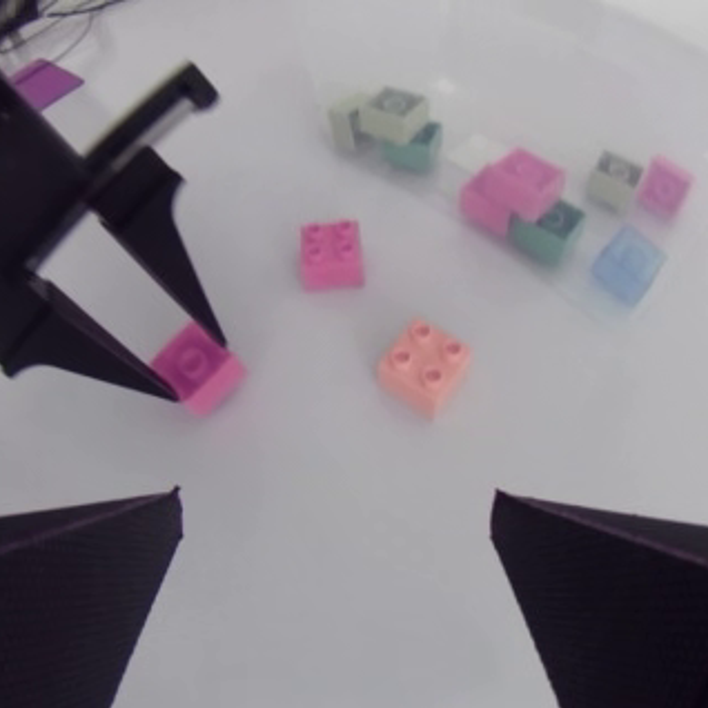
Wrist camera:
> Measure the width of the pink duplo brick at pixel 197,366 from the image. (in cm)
about 3.7 centimeters
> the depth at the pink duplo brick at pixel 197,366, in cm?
about 21.8 centimeters
